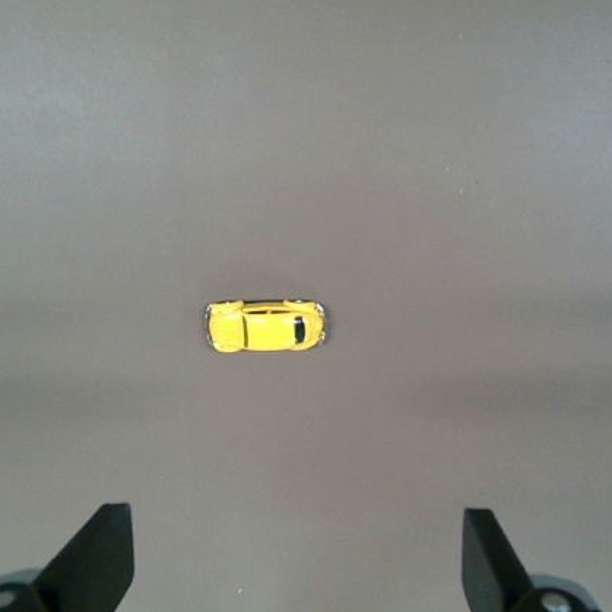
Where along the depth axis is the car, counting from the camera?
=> Around 51.4 cm.
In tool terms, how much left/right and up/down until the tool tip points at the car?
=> I'd say 7.6 cm left and 0.8 cm up.
